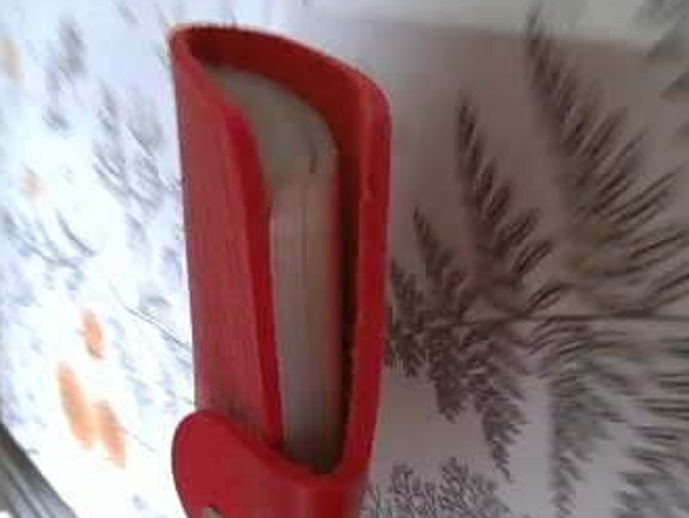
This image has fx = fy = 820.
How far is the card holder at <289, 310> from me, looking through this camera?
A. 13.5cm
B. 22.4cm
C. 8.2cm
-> C. 8.2cm
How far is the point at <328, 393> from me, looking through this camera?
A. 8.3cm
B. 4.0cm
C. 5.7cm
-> A. 8.3cm
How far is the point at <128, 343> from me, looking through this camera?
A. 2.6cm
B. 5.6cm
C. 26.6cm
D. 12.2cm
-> C. 26.6cm
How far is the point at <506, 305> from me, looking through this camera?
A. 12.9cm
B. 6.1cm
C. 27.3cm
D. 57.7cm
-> A. 12.9cm
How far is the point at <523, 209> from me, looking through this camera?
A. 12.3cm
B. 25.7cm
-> A. 12.3cm
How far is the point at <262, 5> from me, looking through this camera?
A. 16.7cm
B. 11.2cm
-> A. 16.7cm
